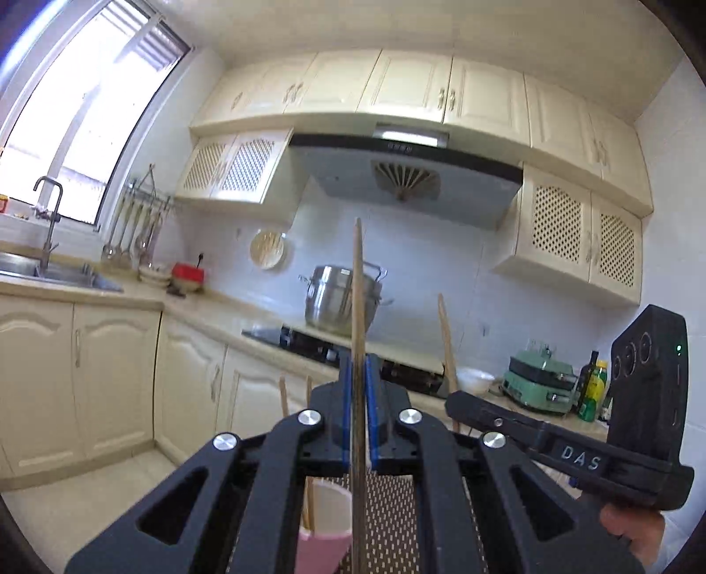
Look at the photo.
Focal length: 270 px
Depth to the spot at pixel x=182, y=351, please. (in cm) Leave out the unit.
86.9
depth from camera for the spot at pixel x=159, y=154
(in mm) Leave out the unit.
1097
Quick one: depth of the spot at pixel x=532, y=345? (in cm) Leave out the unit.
109.1
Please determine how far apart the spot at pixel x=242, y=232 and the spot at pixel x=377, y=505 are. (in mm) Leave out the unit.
1547
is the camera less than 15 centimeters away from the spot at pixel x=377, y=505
No
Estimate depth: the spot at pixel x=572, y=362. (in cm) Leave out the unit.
102.1
